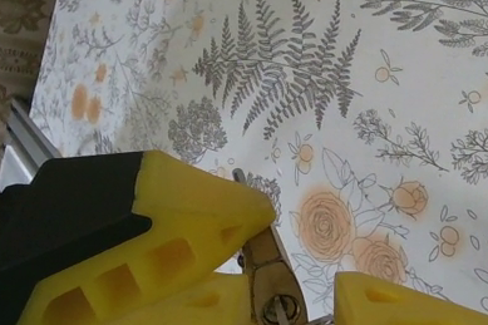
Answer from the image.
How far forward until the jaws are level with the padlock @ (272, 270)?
0.8 in
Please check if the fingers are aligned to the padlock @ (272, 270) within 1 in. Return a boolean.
true
